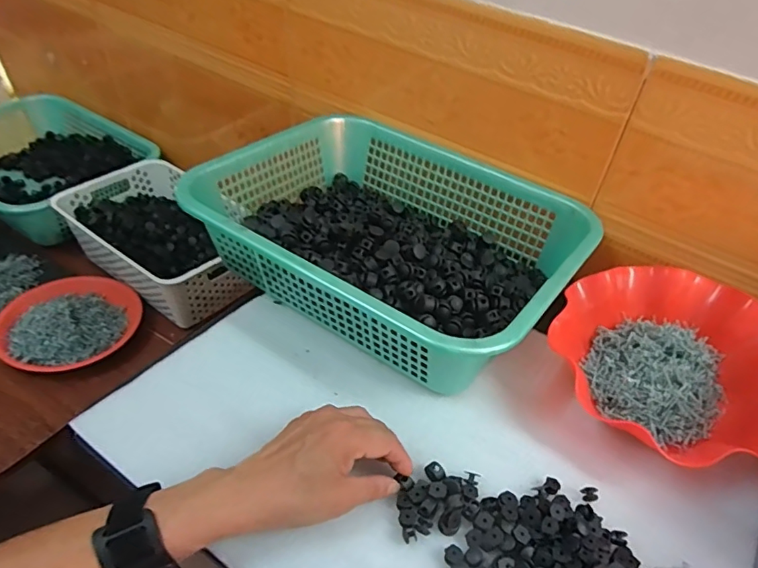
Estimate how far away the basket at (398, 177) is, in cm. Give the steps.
Endpoints: (201, 163), (515, 347)
True span ≈ 40.3 cm
Apparent span = √((515 - 201)² + (347 - 163)²) = 364 px
Focal length ≈ 510 px
Distance from the camera = focal length · true span / apparent span = 510 · 40.3 / 364 = 56.5 cm
